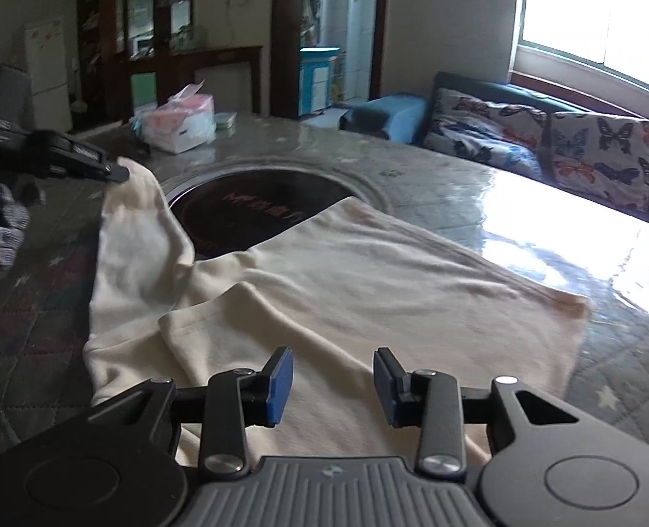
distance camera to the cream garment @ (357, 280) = 0.3 meters
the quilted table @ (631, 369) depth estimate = 0.2 meters
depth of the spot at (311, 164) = 0.5 meters
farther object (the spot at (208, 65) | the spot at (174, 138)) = the spot at (208, 65)
